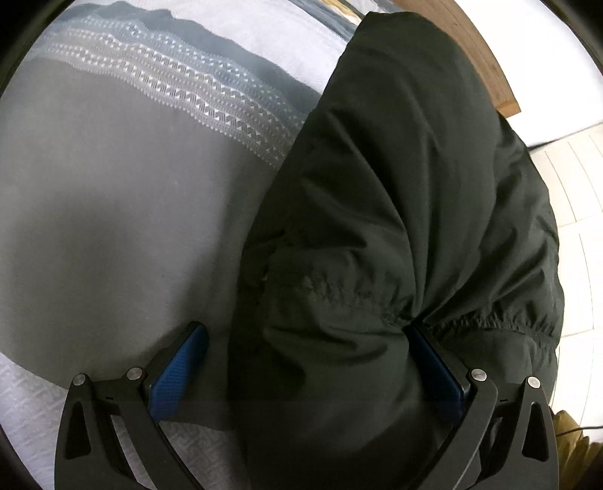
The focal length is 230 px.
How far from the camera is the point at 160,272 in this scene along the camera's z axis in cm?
8.2

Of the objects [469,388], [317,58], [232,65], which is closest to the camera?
[469,388]

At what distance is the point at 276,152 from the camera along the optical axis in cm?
13.1

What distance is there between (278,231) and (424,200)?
0.059 meters

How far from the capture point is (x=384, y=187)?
8.0cm

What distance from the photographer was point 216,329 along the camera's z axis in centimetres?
9.5

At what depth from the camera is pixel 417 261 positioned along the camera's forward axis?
84 mm

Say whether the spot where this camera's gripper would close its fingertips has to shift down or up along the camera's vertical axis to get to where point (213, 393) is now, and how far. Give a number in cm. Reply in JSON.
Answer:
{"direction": "down", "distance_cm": 2.8}

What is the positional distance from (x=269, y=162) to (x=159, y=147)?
6.3 cm

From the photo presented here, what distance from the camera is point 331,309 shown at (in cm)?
7.5

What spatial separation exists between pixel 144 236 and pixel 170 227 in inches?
0.48

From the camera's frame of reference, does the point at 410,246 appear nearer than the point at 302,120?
Yes

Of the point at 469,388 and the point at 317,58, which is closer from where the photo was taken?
the point at 469,388

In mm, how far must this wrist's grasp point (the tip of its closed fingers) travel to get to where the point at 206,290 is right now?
59

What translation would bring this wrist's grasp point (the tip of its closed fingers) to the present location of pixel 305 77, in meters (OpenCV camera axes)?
(0.000, -0.203, 0.041)

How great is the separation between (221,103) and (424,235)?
0.132 meters

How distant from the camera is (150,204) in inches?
3.24

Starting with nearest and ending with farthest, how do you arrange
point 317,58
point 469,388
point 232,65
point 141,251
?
point 469,388
point 141,251
point 232,65
point 317,58

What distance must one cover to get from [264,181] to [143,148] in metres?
0.069

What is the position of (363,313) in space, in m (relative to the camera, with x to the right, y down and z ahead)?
(0.020, 0.020, 0.079)

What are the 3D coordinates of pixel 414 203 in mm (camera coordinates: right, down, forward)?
(40, -20, 78)

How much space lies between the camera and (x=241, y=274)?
102mm

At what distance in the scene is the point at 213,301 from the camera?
9.6 cm

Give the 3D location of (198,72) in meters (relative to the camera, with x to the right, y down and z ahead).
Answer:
(-0.070, -0.120, 0.103)

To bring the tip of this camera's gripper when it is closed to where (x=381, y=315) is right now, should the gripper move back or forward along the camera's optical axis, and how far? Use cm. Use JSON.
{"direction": "back", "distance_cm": 4.7}

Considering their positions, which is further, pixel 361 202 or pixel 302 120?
pixel 302 120

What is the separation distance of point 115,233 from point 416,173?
4.72 inches
